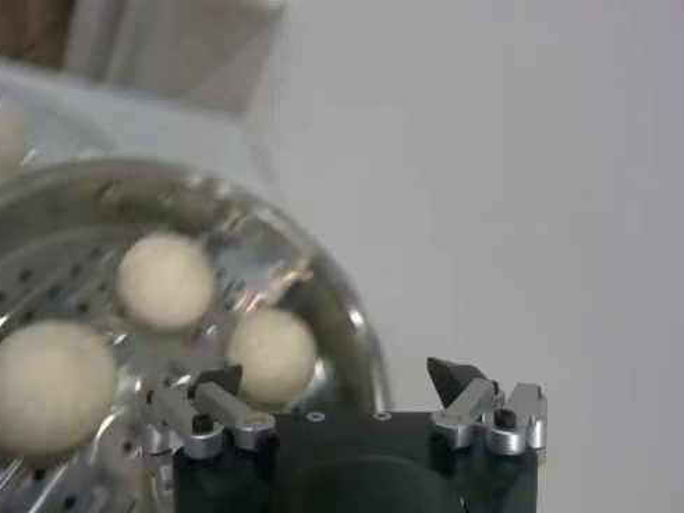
Looking at this photo, is the steamer @ <134, 349> farther from the camera than pixel <389, 250>? Yes or no? -> No.
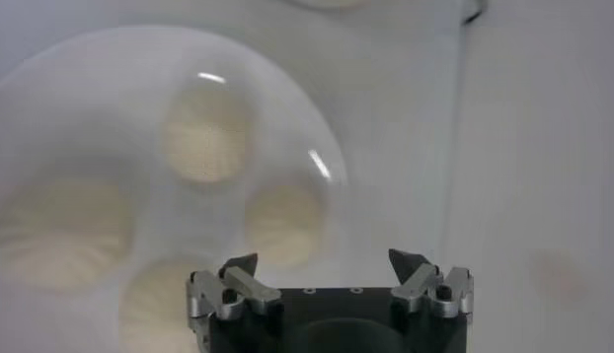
Looking at this photo, is pixel <314, 316> farther from the camera than the plate @ <318, 144>? Yes or no? -> No.
